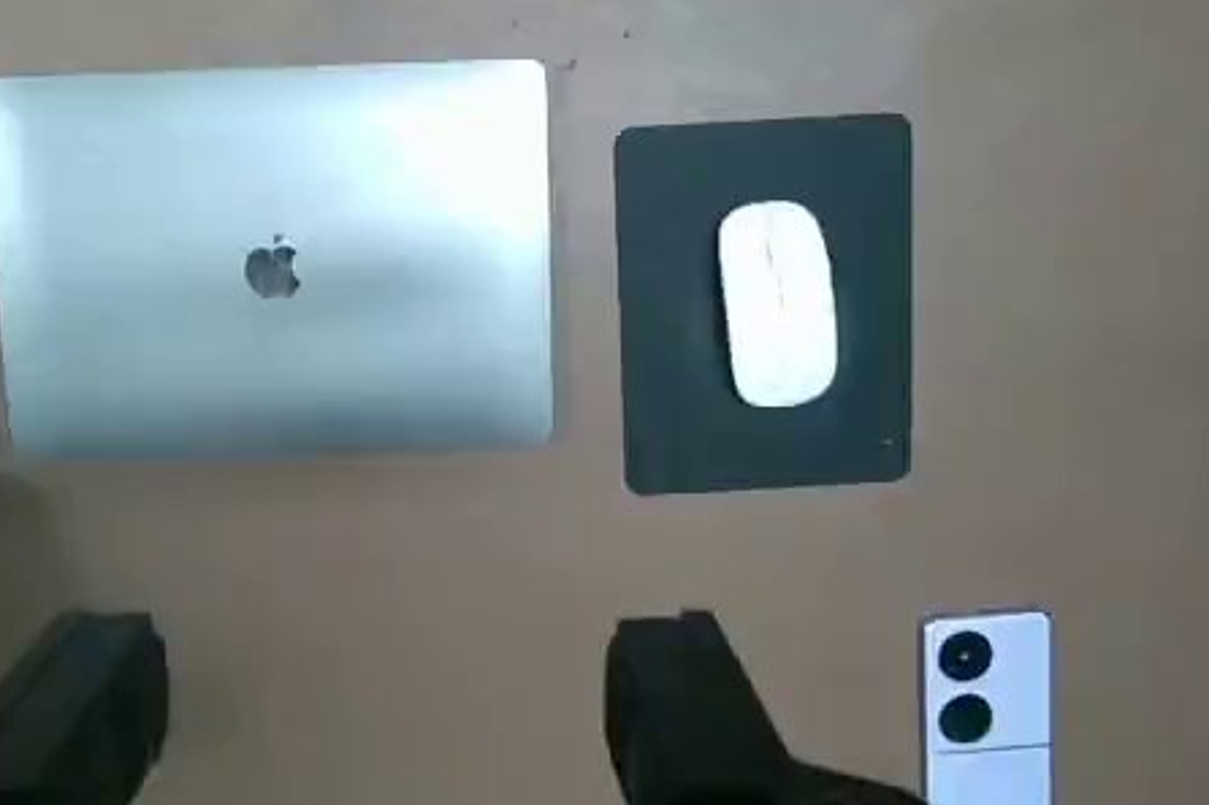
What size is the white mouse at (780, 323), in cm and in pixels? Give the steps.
Physical span ≈ 11.3 cm
Edges: (767, 200), (790, 405)
Span in the image = √((790 - 767)² + (405 - 200)²) = 206 px
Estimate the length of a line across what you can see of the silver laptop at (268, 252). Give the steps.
Physical span ≈ 20.9 cm
Edges: (263, 71), (275, 450)
Span in the image = √((275 - 263)² + (450 - 71)²) = 379 px
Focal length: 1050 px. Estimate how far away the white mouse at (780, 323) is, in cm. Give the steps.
Depth = focal length × physical span / span in the image = 1050 × 11.3 / 206 = 57.6 cm
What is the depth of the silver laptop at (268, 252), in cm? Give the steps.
Depth = focal length × physical span / span in the image = 1050 × 20.9 / 379 = 57.9 cm
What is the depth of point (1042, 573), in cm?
60.6
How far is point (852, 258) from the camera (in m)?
0.580
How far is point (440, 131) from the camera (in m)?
0.565
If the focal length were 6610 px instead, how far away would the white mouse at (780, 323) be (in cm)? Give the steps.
Depth = focal length × physical span / span in the image = 6610 × 11.3 / 206 = 362.6 cm
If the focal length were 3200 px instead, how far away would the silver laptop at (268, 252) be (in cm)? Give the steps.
Depth = focal length × physical span / span in the image = 3200 × 20.9 / 379 = 176.5 cm
